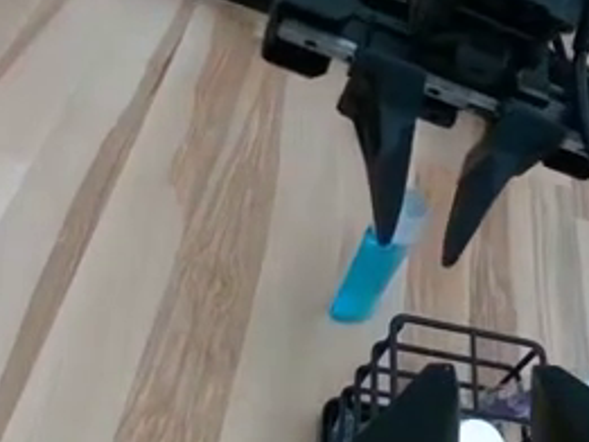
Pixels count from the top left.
Which has the larger distance to the camera, the spot at pixel (488, 32) or the spot at pixel (3, 192)? Reply in plain English.

The spot at pixel (3, 192) is further.

does the spot at pixel (308, 328) sit further than 80cm away from the lens

no

Depth reading at the spot at pixel (317, 289)? A rough figure will do. Reply in plain English.

The depth is 43cm.

Camera distance of the spot at pixel (147, 267)? A rough figure will do. Reply in plain English.

41cm.

How far from the camera would you say the spot at pixel (53, 319) is? A rough figure will do. Reply in plain English.

The camera is 38cm from the spot at pixel (53, 319).

Kindly provide the distance between the spot at pixel (308, 328) and the spot at pixel (3, 192). A rough figure will do. Reply in plain English.

The distance is about 17cm.

